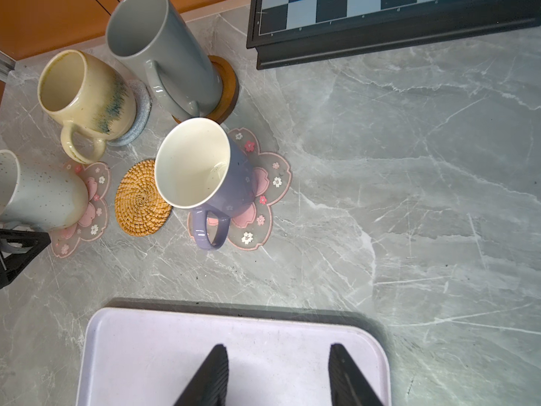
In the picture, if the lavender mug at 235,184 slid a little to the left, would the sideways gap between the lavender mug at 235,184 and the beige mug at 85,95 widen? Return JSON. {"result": "no"}
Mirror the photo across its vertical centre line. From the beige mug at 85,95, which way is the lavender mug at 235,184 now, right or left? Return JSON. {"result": "left"}
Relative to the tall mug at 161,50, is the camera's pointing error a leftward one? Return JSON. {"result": "no"}
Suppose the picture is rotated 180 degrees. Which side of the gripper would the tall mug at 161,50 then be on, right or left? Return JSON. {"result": "right"}
